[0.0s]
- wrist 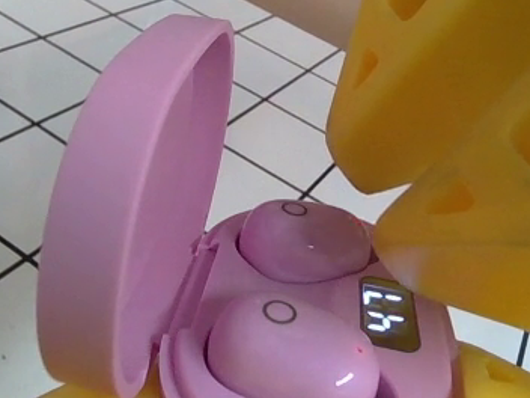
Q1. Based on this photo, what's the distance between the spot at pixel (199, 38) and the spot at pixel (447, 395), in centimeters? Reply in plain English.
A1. About 5.3 centimeters, straight-line.

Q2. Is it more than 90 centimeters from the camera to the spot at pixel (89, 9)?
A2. no

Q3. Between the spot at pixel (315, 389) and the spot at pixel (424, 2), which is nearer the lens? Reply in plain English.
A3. The spot at pixel (315, 389) is closer.

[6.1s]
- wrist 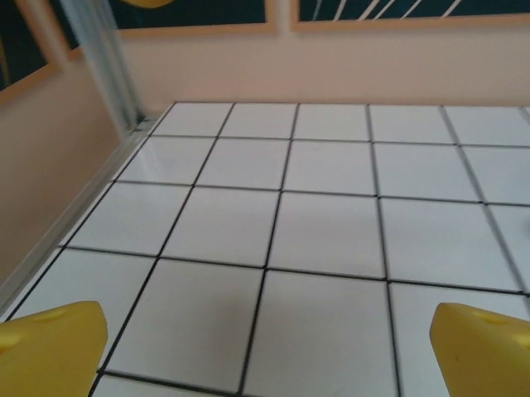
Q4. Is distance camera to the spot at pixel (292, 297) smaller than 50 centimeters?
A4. yes

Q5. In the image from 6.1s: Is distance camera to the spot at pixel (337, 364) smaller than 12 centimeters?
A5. no

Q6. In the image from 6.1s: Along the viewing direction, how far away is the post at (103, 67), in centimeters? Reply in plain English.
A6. Close to 47.5 centimeters.

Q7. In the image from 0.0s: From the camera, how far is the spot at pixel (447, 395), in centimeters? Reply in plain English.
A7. Its depth is about 7.3 centimeters.

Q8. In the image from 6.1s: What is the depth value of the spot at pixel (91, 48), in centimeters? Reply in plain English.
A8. Estimated at 45.3 centimeters.

